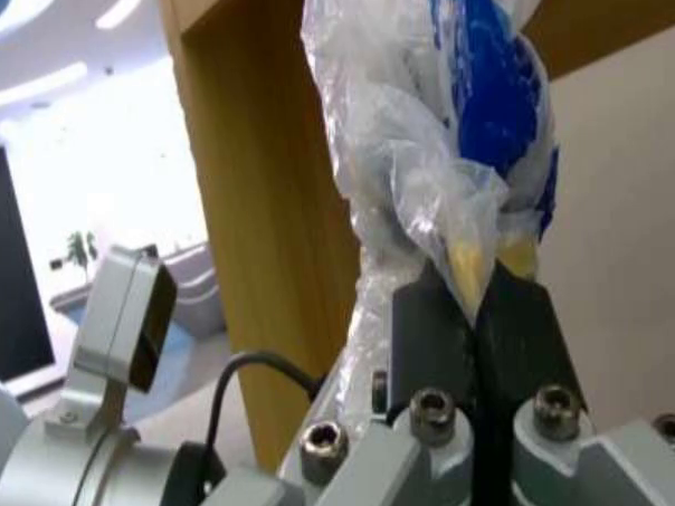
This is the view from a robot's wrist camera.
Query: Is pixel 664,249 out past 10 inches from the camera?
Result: yep
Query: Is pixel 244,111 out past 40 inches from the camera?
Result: nope
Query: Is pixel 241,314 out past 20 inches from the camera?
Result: yep
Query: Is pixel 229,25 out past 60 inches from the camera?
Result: nope
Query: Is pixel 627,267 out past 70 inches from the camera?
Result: nope
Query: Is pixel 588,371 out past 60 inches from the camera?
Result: nope
